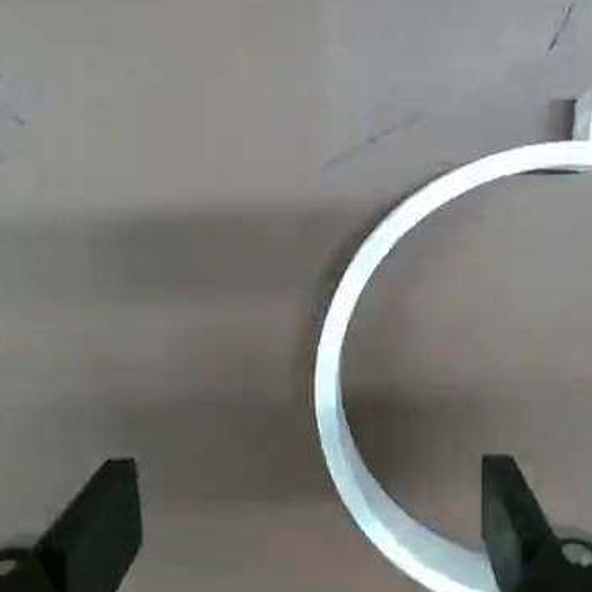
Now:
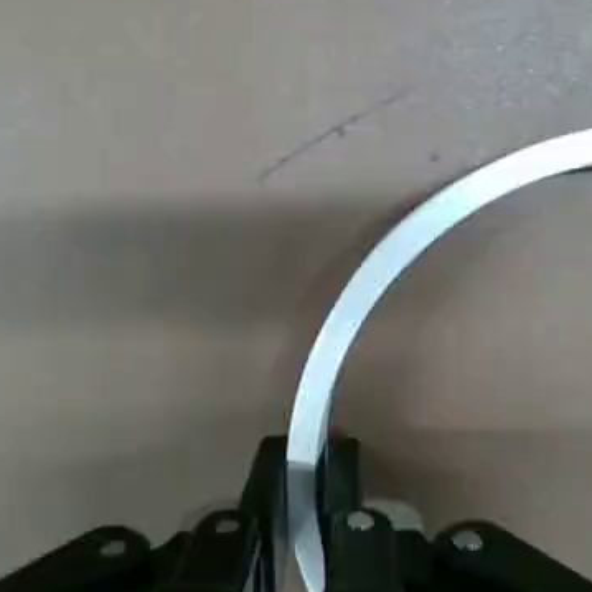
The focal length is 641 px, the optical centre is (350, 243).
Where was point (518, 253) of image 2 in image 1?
[493, 232]
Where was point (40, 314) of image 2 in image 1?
[145, 268]
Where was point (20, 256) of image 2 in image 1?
[132, 226]
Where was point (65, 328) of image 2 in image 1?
[163, 279]
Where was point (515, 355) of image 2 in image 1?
[489, 304]
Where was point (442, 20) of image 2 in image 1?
[445, 67]
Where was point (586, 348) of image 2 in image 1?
[538, 300]
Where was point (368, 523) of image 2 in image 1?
on the gripper
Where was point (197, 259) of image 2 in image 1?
[264, 231]
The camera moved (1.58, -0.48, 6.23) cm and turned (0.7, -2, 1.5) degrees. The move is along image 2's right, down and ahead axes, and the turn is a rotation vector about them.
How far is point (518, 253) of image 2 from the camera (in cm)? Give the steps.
Match in image 1: (493, 232)
Lens distortion: small
Corrected for the turn = (493, 232) rotated by (-0.7, 2, -1.5) degrees = (516, 236)
Shift in y = 236 - 253 = -17 px
Pixels from centre = 236 - 243 = -7 px
Depth = (focal length * move down - pixels from centre * move ahead) / shift = (641 * (-0.48) - (-7) * 6.23) / (-17) = (-307.68 - (-43.61)) / (-17) = -264.07 / (-17) = 15.5 cm
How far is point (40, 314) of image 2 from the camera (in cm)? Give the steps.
Match in image 1: (145, 268)
Lens distortion: small
Corrected for the turn = (145, 268) rotated by (-0.7, 2, -1.5) degrees = (170, 281)
Shift in x = 170 - 40 = 130 px
Pixels from centre = 170 - 350 = -180 px
Depth = (focal length * move right - pixels from centre * move ahead) / shift = (641 * 1.58 - (-180) * 6.23) / 130 = (1012.78 - (-1121.4)) / 130 = 2134.18 / 130 = 16.4 cm
